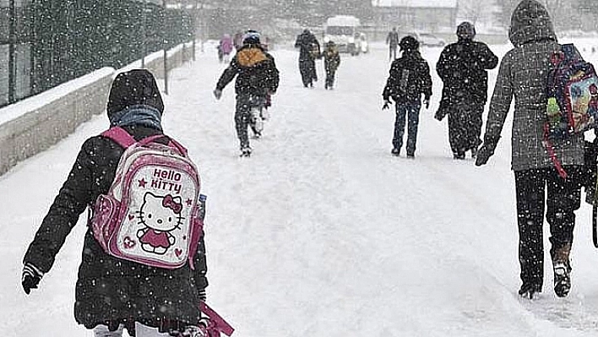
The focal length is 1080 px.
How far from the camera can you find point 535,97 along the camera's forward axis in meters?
6.79

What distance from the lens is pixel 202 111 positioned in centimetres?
2039

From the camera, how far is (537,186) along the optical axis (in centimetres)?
684

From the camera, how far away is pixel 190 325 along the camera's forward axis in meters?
4.08

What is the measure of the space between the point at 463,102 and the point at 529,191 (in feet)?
22.6

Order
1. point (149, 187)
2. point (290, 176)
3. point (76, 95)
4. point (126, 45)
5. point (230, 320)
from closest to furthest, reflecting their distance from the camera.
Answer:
point (149, 187) → point (230, 320) → point (290, 176) → point (76, 95) → point (126, 45)

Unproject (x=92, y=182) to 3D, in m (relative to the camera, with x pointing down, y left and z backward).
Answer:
(0.05, 0.77, -4.04)

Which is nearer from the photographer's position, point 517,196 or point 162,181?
point 162,181

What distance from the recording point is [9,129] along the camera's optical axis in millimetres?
10812

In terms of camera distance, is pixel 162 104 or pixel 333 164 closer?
pixel 162 104

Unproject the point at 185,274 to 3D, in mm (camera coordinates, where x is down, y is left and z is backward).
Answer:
(402, 429, -4086)

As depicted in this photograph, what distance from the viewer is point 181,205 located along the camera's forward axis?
3.99 m

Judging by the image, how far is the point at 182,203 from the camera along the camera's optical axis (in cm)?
399

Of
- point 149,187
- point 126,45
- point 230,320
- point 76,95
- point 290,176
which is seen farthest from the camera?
point 126,45

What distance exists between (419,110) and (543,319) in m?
7.79

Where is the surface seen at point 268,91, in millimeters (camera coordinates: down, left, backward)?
(-987, 396, -13883)

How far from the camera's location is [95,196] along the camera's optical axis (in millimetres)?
4051

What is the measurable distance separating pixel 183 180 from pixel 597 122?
3.52 m

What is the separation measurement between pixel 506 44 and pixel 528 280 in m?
71.7

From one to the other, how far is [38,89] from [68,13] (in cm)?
248

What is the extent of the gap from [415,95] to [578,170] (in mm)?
7192

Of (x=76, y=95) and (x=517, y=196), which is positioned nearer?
(x=517, y=196)

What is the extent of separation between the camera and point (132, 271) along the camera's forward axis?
3984 millimetres
